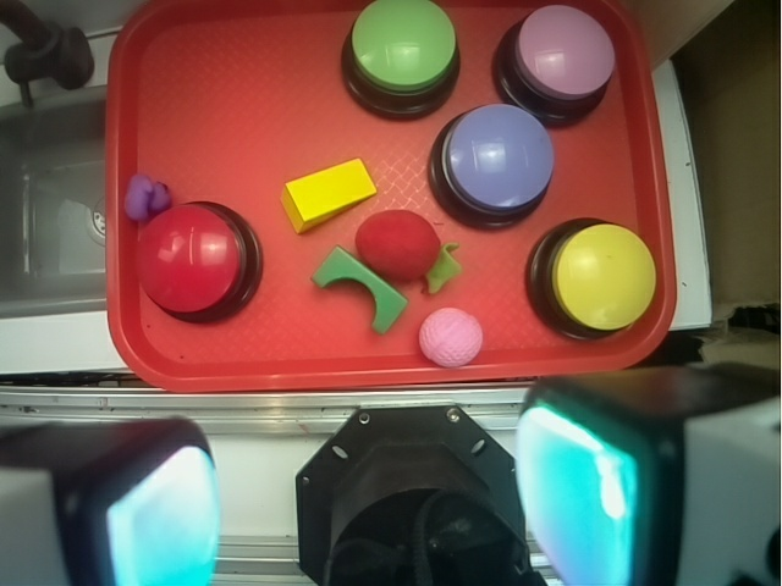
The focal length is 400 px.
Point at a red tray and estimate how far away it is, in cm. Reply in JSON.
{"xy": [220, 109], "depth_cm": 29.5}
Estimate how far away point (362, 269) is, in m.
0.263
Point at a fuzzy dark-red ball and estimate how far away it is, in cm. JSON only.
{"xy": [398, 243], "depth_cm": 25.5}
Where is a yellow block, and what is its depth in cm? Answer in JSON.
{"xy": [329, 194], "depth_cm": 27.9}
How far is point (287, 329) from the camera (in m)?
0.287
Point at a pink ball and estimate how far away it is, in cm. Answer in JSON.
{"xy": [450, 336], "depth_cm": 26.1}
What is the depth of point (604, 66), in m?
0.275
